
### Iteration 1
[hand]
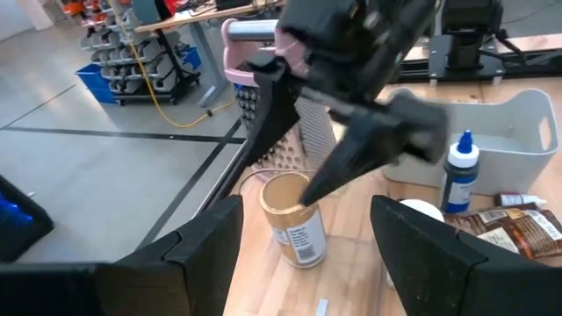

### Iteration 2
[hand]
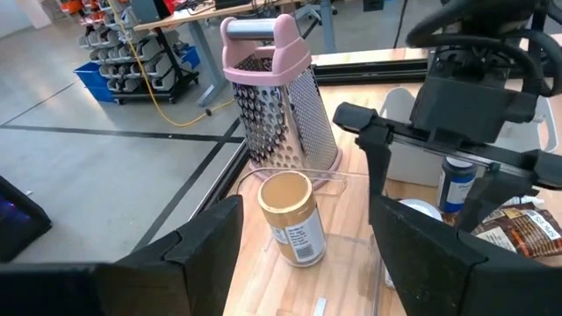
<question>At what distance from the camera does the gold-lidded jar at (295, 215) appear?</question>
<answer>Around 0.28 metres</answer>
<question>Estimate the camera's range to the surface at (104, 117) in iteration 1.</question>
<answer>Around 3.04 metres</answer>
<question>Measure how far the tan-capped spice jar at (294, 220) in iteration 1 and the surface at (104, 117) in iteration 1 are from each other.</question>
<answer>Around 3.41 metres</answer>
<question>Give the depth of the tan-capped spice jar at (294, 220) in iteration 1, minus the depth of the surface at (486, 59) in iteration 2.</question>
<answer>0.09 metres</answer>
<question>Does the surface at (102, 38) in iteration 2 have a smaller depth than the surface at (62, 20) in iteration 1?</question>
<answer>Yes</answer>
